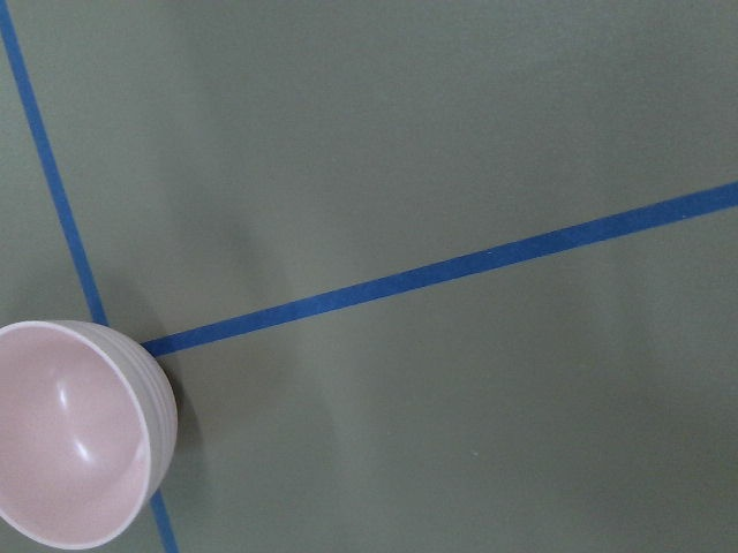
Tell me by how much point (195,427) is farther from the camera than point (375,55).
[A] 11.2 centimetres [B] 5.6 centimetres [C] 2.8 centimetres [D] 1.4 centimetres
-> B
Tell me by how much point (242,407) is farther from the camera than point (571,63).
[A] 6.8 centimetres [B] 4.3 centimetres [C] 10.7 centimetres
-> A
Please determine how far apart point (195,427) and point (602,482) are.
[A] 37.7 centimetres [B] 22.6 centimetres
-> B
Need depth of point (602,482) from the camera.
[A] 95.9 centimetres [B] 26.0 centimetres [C] 49.9 centimetres
-> B
Camera distance of point (431,116)?
[A] 7.3 centimetres [B] 13.8 centimetres [C] 25.9 centimetres
-> C
If you measured straight from point (168,407) to point (571,63) with a ruler, what would you get?
[A] 25.7 centimetres [B] 37.6 centimetres [C] 55.0 centimetres [D] 17.6 centimetres
-> A
